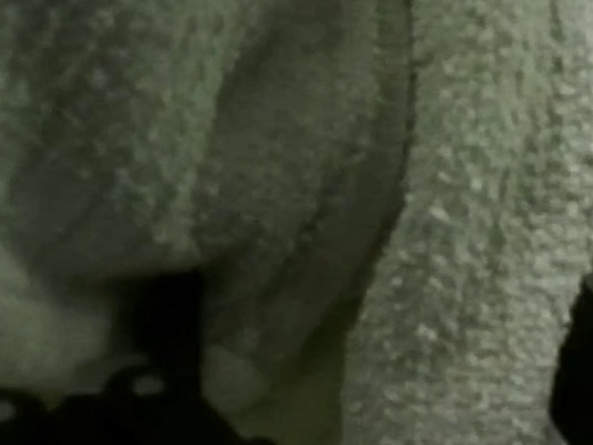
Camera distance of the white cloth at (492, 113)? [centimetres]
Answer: 12.7 centimetres
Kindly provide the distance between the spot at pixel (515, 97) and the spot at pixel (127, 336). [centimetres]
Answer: 6.4 centimetres
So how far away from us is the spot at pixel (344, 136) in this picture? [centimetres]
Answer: 13.1 centimetres
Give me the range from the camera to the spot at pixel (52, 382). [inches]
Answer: 5.1 inches
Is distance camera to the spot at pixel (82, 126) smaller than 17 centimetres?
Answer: Yep
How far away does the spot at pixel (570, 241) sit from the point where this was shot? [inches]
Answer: 5.2 inches
